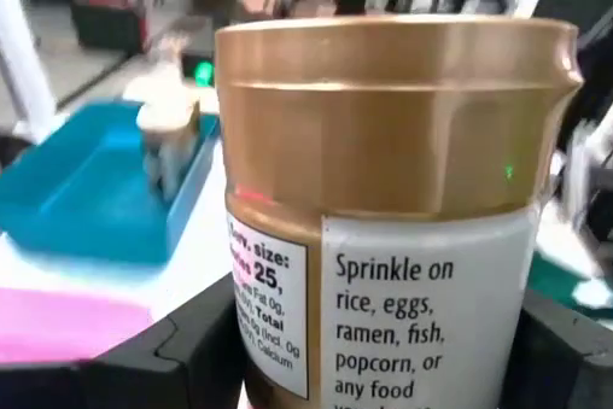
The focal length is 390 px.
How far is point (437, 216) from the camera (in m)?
0.054
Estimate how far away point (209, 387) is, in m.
0.072
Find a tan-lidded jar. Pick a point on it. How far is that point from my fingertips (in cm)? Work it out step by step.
Where the fingertips would meet: at (359, 289), depth ≈ 11.0 cm
Tan-lidded jar: at (391, 112), depth ≈ 4.9 cm
Forward = object depth − fingertip depth = 4.9 − 11.0 = -6.1 cm
Right of the fingertips ≈ -0.2 cm
Down from the fingertips ≈ -3.2 cm
Total distance = √(forward² + right² + down²) = √((-6.1)² + (-0.2)² + (-3.2)²) = 6.9 cm
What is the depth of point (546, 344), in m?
0.069
